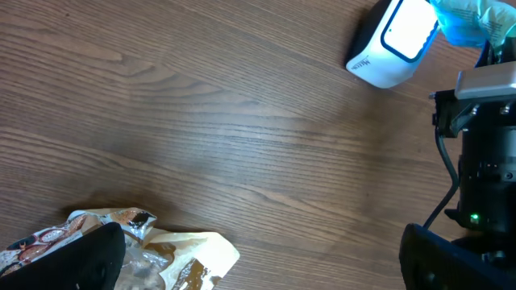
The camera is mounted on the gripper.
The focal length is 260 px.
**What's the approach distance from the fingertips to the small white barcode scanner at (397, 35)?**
328 millimetres from the fingertips.

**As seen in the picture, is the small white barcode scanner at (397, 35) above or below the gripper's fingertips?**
In the picture, the small white barcode scanner at (397, 35) is above the gripper's fingertips.

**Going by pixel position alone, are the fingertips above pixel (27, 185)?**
No.

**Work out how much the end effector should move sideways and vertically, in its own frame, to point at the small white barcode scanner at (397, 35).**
The alignment correction needed for the small white barcode scanner at (397, 35) in the gripper's own frame is 193 millimetres right and 51 millimetres up.

